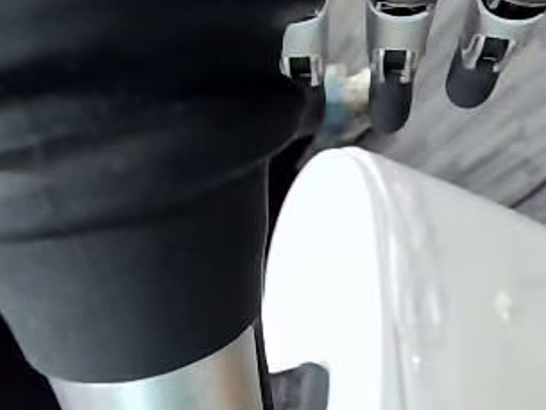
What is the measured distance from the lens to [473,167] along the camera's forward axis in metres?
1.020

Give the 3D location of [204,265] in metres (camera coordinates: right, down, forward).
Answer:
(-0.008, 0.007, 0.062)

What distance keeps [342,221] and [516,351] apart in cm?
24.9

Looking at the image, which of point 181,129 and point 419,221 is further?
point 419,221

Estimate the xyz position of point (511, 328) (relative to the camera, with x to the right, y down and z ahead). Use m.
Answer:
(0.278, 0.144, 0.608)

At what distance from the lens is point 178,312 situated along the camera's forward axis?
0.063 meters

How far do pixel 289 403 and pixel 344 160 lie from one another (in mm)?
301

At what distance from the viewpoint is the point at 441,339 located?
548mm

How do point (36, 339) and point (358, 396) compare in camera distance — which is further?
point (358, 396)

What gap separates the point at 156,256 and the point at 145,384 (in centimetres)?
2.0

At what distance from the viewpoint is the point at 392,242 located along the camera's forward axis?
57.6cm

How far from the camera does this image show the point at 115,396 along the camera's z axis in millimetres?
69

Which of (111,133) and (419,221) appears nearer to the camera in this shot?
(111,133)

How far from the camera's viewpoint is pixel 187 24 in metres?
0.051

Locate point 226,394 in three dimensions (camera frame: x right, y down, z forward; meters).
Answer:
(-0.006, 0.026, 0.073)

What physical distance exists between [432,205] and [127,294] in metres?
0.619

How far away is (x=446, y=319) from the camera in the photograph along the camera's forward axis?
563 mm

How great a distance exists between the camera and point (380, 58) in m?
0.178

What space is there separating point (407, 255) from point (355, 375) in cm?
14.0

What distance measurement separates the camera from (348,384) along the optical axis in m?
0.555

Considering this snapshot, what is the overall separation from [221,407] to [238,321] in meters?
0.013
